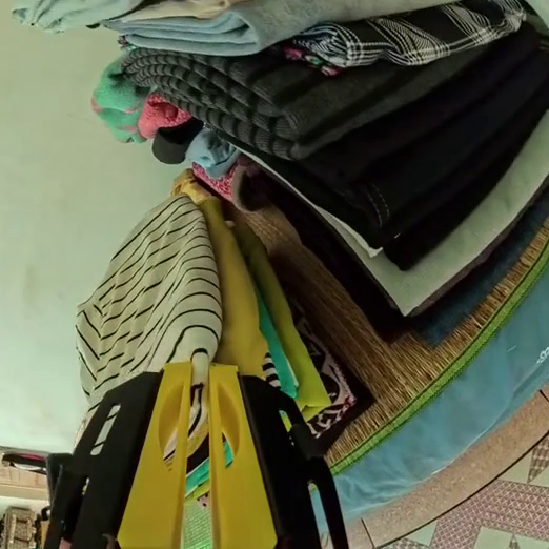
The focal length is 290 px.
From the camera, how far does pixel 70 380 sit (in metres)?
1.380

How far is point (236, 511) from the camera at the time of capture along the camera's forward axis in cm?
5.3

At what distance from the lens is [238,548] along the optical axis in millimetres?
44

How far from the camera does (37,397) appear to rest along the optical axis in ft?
4.322

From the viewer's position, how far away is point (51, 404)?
1.384 metres

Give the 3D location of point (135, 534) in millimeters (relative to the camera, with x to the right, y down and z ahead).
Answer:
(-28, 54, 41)

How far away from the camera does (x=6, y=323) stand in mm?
1088

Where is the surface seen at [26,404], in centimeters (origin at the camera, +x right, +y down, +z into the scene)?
(-157.5, 73.6, 130.2)

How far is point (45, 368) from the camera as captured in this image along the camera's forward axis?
1.281m

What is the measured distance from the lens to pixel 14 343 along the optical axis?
1138 mm

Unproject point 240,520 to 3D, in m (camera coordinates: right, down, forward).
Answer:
(-0.005, 0.055, 0.051)

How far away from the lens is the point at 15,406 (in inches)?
49.74
